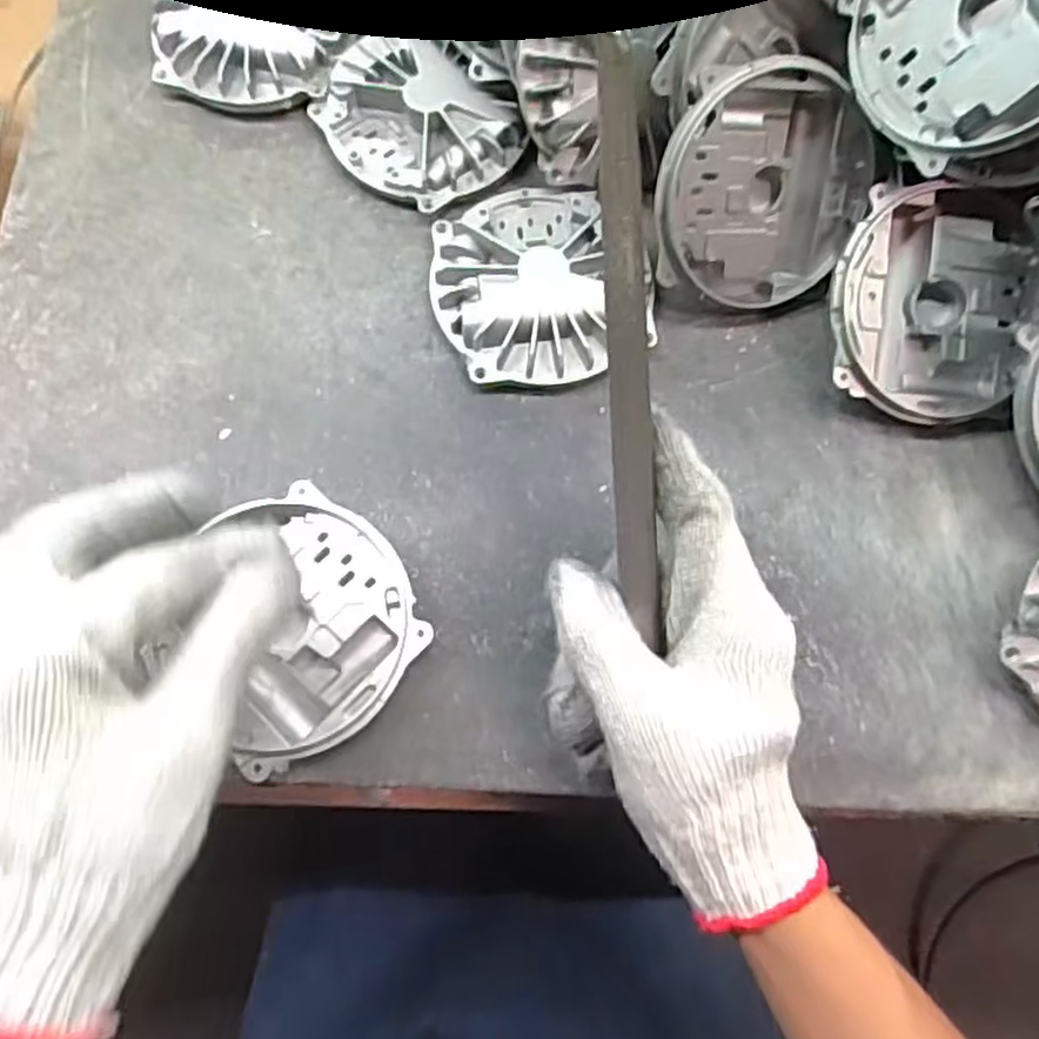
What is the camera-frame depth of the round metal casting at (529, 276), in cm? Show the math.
Edge pixels: (521, 187), (521, 388)
True size parallel to the image plane ≈ 9.9 cm
Apparent size = 388 - 187 = 201 px
Focal length ≈ 850 px
Depth = focal length × true size / apparent size = 850 × 9.9 / 201 = 41.9 cm
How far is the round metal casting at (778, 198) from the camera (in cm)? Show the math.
Edge pixels: (767, 57), (767, 310)
True size parallel to the image plane ≈ 12.0 cm
Apparent size = 310 - 57 = 253 px
Depth = focal length × true size / apparent size = 850 × 12.0 / 253 = 40.3 cm
